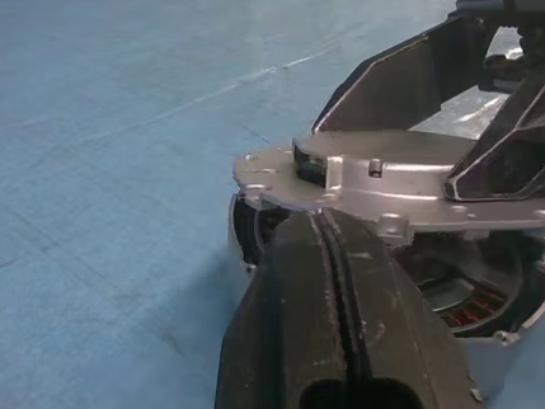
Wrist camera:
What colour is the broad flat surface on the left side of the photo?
Light blue
quick q: the spot at pixel <56, 109> farther from cam than the spot at pixel <3, 263>?
Yes.
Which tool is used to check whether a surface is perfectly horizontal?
A spirit level
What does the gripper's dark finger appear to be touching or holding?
A round metal part
what is distance between the spot located at <496, 310> and the spot at pixel <334, 346>
A rough figure will do. Don't use digits.
Seven centimetres.
How far into the scene is the spot at pixel <254, 234>, counting from the camera? A rough figure will do. Don't use digits.
Thirteen centimetres.
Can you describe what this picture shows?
A close-up view shows dark gripper fingers at a round, silvery metal part with a dark, partly open interior, on a light blue surface.
Quick one: the spot at pixel <334, 346> or the spot located at <496, 310>, which is farther out from the camera?
The spot located at <496, 310>.
